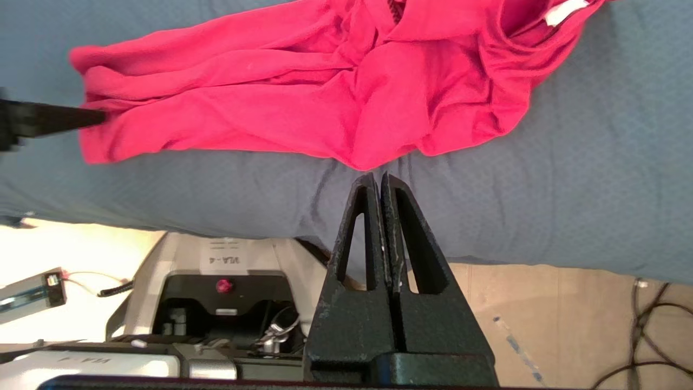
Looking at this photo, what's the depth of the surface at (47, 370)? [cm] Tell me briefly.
Relative to the camera, the surface at (47, 370) sits at a depth of 35.8cm.
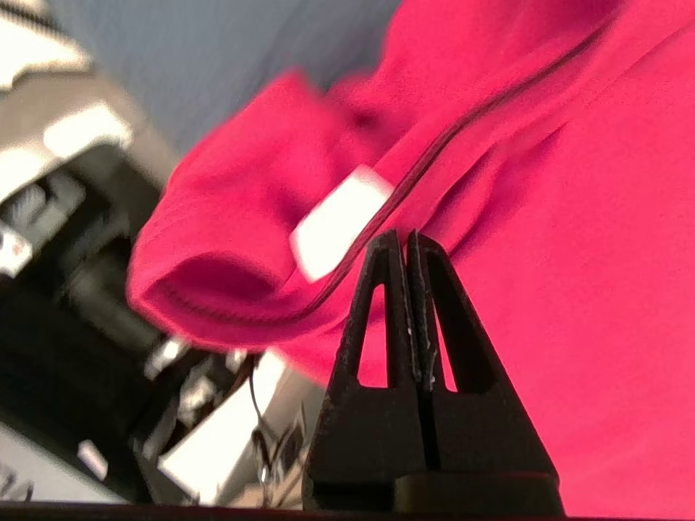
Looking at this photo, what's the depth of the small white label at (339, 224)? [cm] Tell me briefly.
Relative to the camera, the small white label at (339, 224) sits at a depth of 13.6cm.
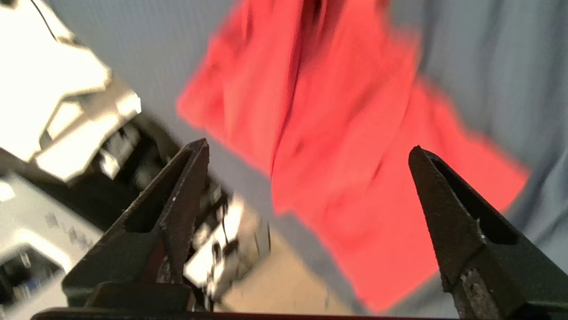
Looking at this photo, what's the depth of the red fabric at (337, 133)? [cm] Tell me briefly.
Relative to the camera, the red fabric at (337, 133) sits at a depth of 23.2cm.
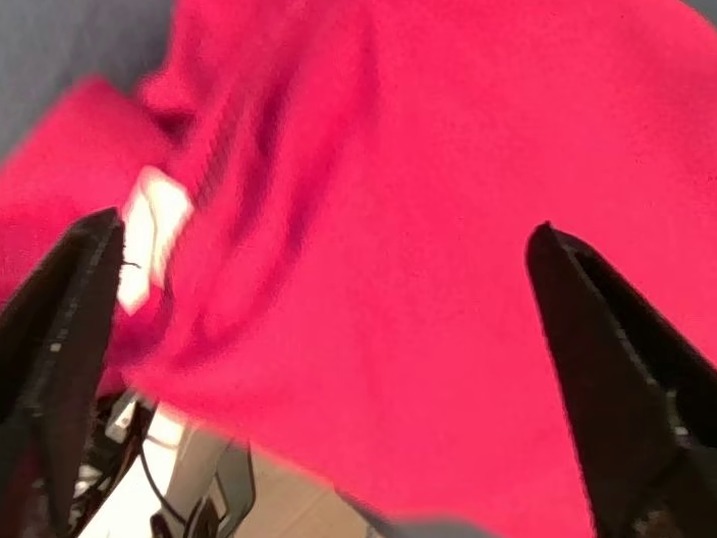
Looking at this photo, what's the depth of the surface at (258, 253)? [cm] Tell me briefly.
Relative to the camera, the surface at (258, 253) sits at a depth of 15.8cm.
